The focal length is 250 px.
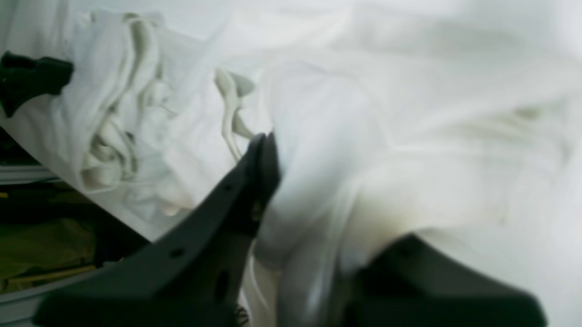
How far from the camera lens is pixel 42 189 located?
33.59 inches

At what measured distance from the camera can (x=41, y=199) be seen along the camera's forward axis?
2.727 feet

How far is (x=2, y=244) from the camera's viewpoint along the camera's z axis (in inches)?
26.74

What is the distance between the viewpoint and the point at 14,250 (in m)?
0.686

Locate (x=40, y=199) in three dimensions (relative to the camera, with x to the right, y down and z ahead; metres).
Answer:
(-0.844, 0.120, 0.826)

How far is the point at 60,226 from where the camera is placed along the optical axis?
802 millimetres

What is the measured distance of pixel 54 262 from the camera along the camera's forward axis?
0.731 metres

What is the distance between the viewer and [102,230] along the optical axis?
2.768 feet

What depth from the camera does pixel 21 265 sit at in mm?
681

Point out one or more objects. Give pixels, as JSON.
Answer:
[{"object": "T-shirt", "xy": [409, 114]}]

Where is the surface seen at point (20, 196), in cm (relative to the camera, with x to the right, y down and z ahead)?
(-88.5, 10.6, 79.7)
